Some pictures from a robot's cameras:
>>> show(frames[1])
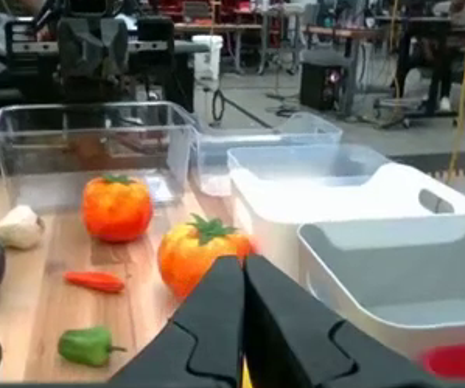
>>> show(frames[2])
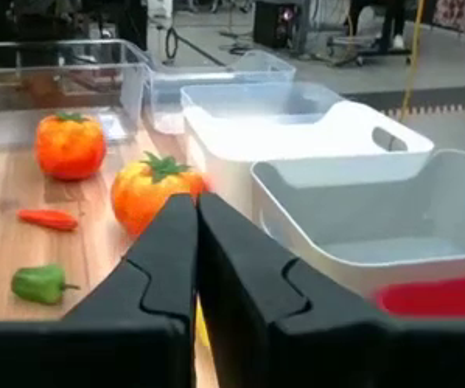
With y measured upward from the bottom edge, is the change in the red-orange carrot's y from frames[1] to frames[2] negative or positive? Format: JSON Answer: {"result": "positive"}
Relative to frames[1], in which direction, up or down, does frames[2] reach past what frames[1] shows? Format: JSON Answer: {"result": "down"}
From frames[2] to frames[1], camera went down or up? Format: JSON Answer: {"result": "up"}
